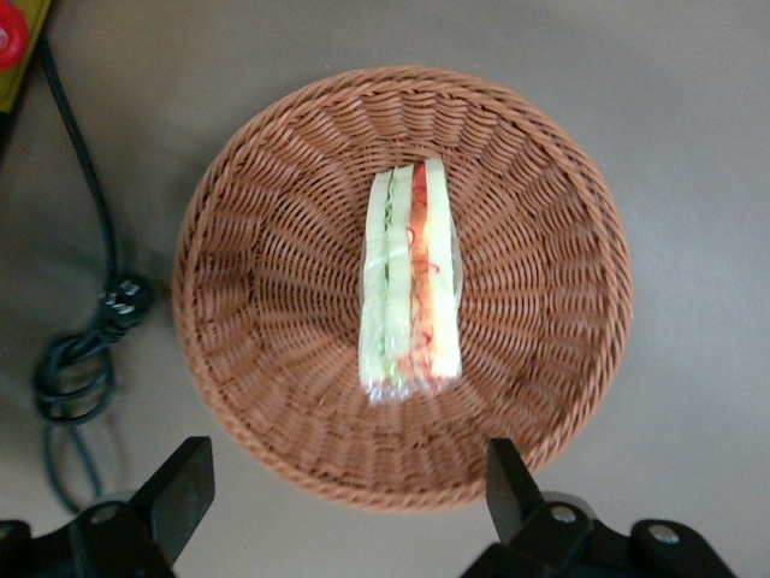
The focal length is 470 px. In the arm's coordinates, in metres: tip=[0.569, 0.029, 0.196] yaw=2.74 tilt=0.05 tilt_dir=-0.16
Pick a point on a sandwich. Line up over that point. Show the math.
Sandwich: at (410, 287)
Where the gripper would land: (369, 376)
Gap right in the image ~ 0.020 m
Gap up in the image ~ 0.041 m
Image right, in the arm's axes = (cos(yaw), sin(yaw)) = (cos(2.74), sin(2.74)) = (-0.920, 0.391)
Image up, in the arm's axes = (-sin(yaw), cos(yaw)) = (-0.391, -0.920)
Move = gap right * image right + gap up * image up = 0.020 * (-0.920, 0.391) + 0.041 * (-0.391, -0.920) = (-0.034, -0.030) m
Goal = tip + move = (0.569, 0.029) + (-0.034, -0.030) = (0.535, -0.001) m
Distance to move = sqrt((-0.034)**2 + (-0.030)**2) = 0.045 m
Lined up already (within 0.02 m)? 0.045 >= 0.02, so no
